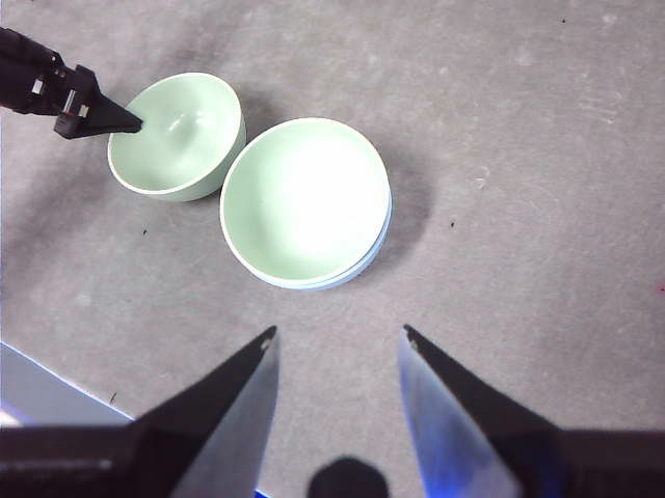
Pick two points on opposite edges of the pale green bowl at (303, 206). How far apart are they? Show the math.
True span ~ 13.8 cm
Edges: (231, 250), (377, 153)
Span in the image = sqrt((377 - 231)**2 + (250 - 153)**2) = 175 px
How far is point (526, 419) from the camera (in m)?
0.083
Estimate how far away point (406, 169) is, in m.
0.435
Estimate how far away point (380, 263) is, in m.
0.407
